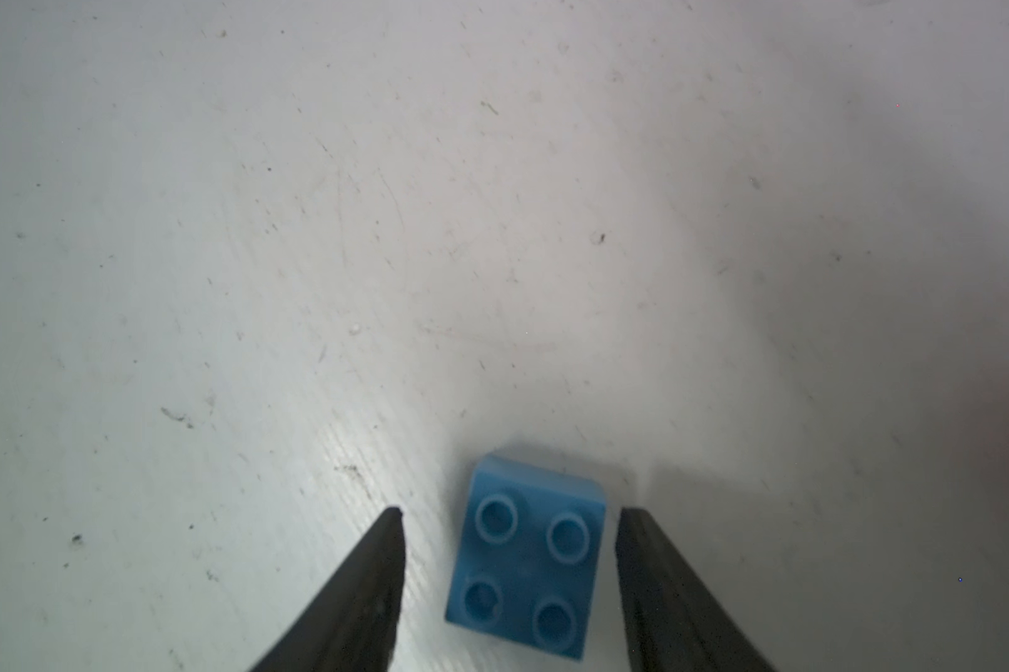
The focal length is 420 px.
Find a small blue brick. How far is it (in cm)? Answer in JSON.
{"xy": [521, 595], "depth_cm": 9.2}
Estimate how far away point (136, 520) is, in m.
0.120
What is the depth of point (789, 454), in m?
0.112
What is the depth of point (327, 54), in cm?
14.1
